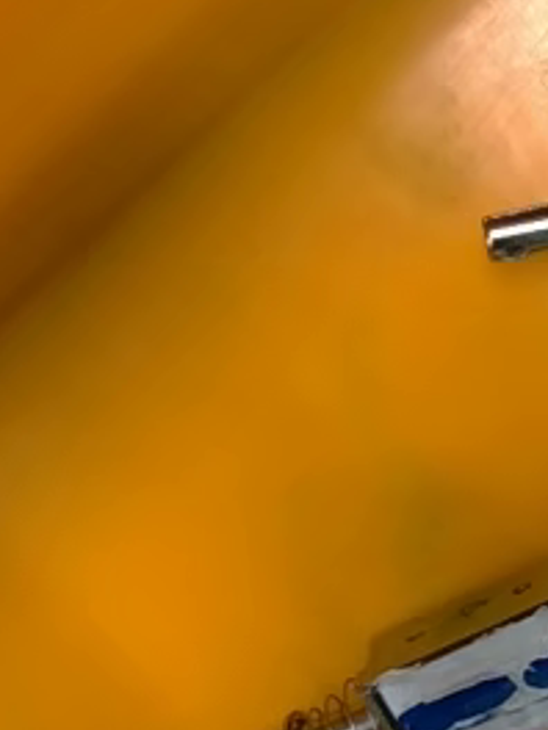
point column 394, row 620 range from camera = 5.5 in
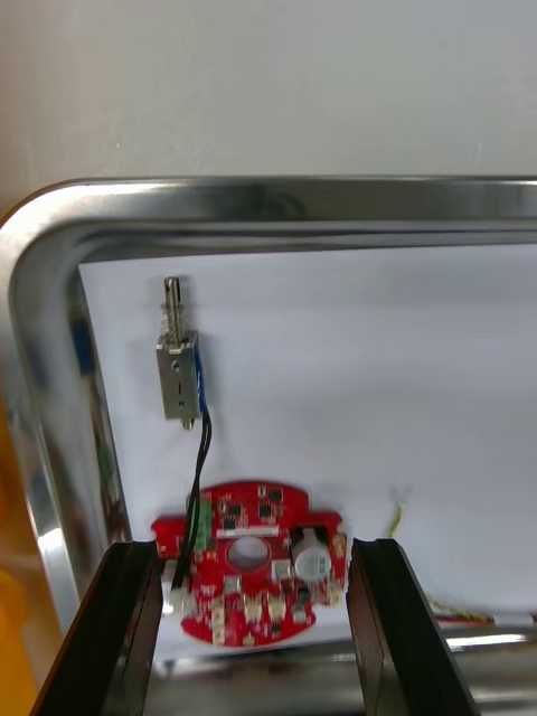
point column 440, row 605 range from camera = 9.2 in
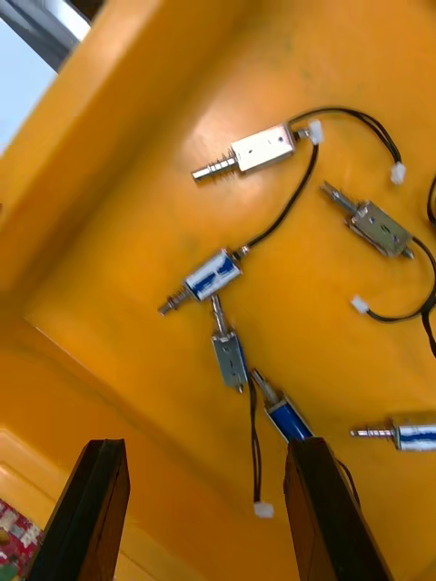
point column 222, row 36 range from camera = 6.9 in
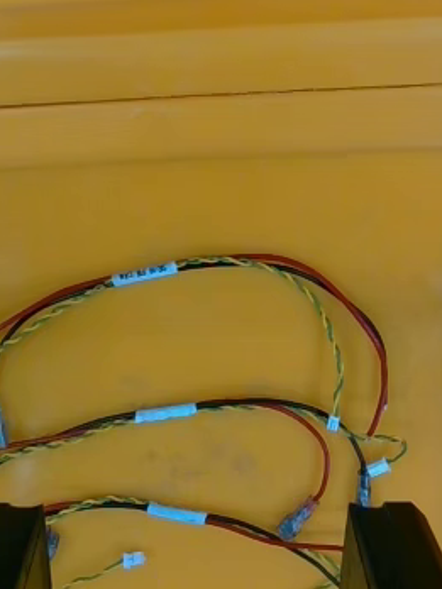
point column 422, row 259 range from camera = 9.3 in
